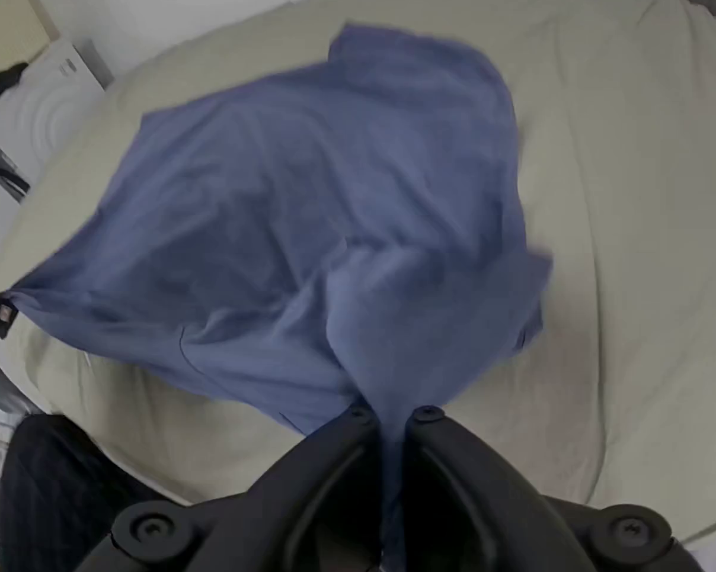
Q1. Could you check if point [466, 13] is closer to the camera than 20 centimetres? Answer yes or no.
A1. no

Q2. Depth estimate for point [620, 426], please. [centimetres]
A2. 16.5 centimetres

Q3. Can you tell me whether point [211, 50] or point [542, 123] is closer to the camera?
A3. point [542, 123]

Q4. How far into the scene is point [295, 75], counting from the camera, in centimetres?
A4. 41.5 centimetres

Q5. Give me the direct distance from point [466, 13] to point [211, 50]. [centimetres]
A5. 67.9 centimetres

